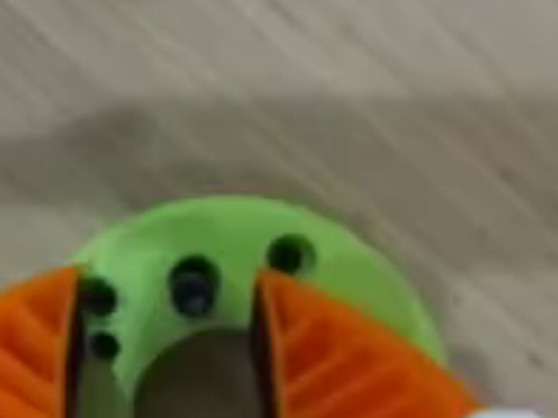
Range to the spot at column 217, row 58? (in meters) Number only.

0.218

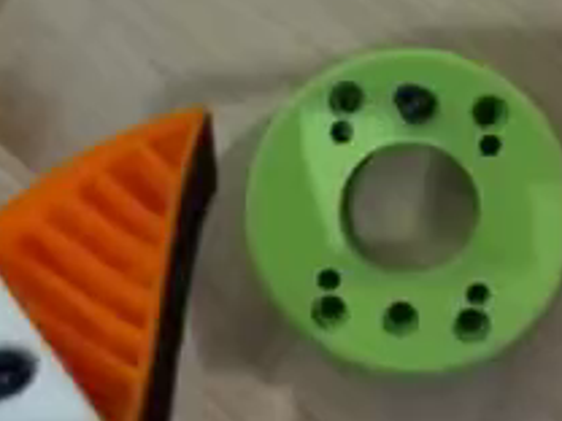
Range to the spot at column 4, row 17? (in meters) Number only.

0.289

